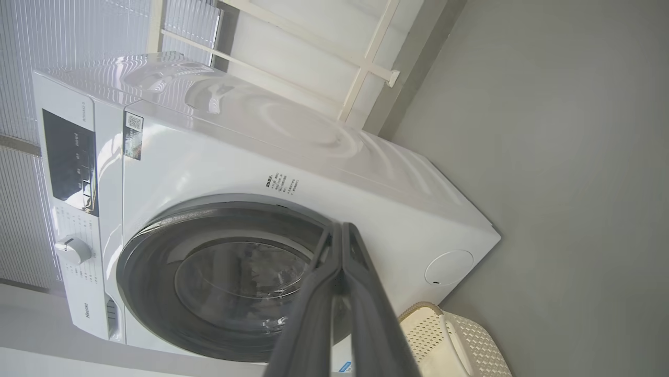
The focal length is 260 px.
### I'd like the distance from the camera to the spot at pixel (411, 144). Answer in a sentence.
The depth is 104.0 cm.

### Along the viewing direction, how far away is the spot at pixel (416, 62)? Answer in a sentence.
The camera is 106.0 cm from the spot at pixel (416, 62).

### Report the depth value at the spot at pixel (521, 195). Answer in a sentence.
The spot at pixel (521, 195) sits about 53.8 cm away.

